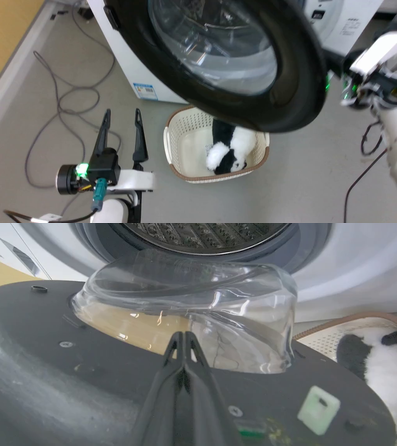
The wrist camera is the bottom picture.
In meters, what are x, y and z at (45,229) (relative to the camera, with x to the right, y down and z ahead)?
(-0.215, -0.147, 0.238)

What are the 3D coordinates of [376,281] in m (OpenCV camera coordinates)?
(0.261, -0.078, 0.291)

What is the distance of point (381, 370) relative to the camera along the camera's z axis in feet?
1.153

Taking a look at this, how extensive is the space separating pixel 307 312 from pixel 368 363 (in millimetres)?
143

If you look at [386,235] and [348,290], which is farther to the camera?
[348,290]

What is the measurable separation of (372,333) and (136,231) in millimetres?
503

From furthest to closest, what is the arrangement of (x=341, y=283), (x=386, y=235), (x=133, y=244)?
(x=133, y=244) > (x=341, y=283) > (x=386, y=235)

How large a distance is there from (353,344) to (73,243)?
52.0 cm

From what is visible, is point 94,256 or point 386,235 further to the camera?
point 94,256

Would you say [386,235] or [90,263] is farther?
[90,263]

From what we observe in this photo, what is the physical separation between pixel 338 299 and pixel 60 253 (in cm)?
50.2

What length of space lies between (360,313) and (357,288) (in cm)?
7.5

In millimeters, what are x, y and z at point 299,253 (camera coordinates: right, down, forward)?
(134, -109, 262)

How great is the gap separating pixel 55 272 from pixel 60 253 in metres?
0.075

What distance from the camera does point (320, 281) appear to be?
0.329m

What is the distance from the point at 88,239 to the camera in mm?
259

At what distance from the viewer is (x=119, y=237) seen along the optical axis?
34.3 centimetres

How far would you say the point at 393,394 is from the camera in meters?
0.349

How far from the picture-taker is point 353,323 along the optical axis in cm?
38.6

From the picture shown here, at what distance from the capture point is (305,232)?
0.723 ft

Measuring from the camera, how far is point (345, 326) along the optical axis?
0.399m

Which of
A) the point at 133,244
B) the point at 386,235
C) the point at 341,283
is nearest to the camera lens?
the point at 386,235

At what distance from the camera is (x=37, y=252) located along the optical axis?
283mm
